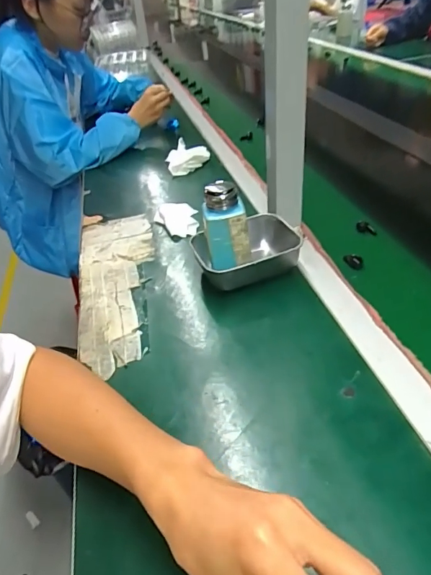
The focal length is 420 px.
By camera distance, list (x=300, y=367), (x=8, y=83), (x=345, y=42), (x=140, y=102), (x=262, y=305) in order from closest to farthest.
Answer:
(x=300, y=367), (x=262, y=305), (x=8, y=83), (x=140, y=102), (x=345, y=42)

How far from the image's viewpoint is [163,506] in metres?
0.271

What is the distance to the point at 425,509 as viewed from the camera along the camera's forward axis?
0.323 meters

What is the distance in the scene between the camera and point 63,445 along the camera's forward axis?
14.01 inches

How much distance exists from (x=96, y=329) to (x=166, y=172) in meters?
0.497

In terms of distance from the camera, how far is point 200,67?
2.118 meters

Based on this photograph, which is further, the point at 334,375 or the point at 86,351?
the point at 86,351

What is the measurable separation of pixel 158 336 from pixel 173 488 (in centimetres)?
24.4

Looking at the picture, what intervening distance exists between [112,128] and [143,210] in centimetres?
33.9

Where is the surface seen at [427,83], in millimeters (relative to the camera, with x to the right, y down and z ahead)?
(736, -708, 1472)

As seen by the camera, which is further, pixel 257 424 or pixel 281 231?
pixel 281 231

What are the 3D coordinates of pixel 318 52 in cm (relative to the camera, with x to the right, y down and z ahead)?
(45.8, -104.6, 186.2)

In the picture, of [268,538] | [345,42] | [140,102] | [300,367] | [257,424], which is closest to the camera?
[268,538]

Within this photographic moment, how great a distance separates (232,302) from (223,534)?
1.125ft

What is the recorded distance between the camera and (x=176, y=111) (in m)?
1.194

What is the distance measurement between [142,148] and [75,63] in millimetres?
338

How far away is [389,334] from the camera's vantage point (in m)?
0.470

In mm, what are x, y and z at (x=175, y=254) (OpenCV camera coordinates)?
(-61, -50, 640)

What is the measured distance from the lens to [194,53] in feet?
8.267

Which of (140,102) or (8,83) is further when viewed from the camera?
(140,102)

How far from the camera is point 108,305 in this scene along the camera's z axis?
1.818 feet

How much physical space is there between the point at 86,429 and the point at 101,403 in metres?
0.023

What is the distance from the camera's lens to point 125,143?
0.993 metres
